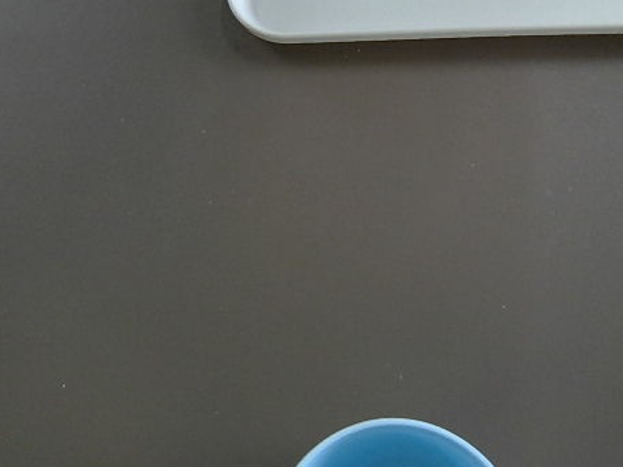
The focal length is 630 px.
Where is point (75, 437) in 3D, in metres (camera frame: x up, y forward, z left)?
(-0.092, 0.293, 0.106)

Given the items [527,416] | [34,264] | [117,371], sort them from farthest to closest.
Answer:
[34,264] > [117,371] > [527,416]

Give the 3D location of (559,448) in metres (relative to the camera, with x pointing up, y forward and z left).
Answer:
(-0.090, 0.259, -0.104)

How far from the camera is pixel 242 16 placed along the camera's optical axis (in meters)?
0.330

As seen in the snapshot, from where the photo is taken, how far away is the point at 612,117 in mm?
294

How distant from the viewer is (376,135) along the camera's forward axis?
0.311m

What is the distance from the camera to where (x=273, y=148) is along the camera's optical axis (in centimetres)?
31.7

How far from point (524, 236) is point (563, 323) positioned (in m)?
0.042

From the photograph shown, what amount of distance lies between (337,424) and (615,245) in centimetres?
14.9

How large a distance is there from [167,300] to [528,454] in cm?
17.6

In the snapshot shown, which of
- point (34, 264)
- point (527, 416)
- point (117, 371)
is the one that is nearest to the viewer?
point (527, 416)

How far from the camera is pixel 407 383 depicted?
27.6 centimetres

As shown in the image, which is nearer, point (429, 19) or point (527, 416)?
point (527, 416)

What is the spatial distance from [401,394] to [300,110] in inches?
5.82

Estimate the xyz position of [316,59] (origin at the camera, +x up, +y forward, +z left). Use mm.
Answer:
(92, 328, -3)

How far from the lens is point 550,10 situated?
1.026 feet

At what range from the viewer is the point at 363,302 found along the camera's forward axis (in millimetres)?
289

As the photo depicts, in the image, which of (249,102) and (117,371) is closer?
(117,371)

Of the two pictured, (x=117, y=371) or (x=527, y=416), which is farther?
(x=117, y=371)

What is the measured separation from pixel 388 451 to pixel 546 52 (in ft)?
0.684

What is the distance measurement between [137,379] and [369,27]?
0.209m

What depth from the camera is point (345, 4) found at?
0.332m

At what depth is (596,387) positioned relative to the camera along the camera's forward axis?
26.3 centimetres
